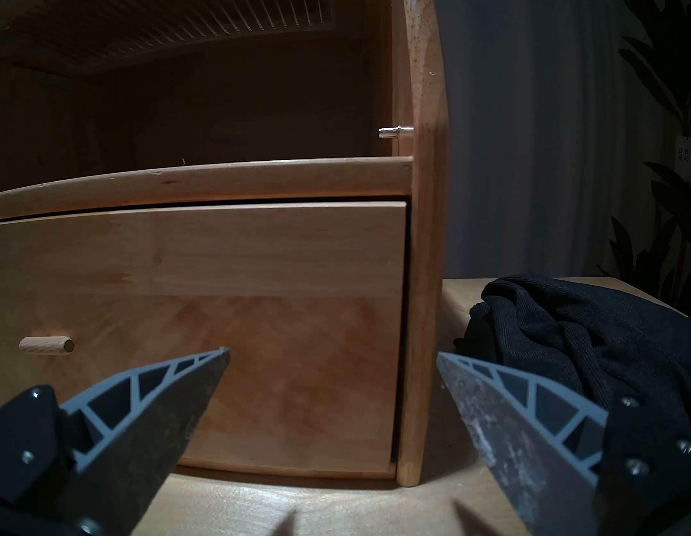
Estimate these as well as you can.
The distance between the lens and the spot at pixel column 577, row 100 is 88 centimetres.
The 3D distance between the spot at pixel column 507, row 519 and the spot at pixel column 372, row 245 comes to 16 centimetres.
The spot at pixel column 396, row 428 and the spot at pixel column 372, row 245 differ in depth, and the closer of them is the spot at pixel column 372, row 245.
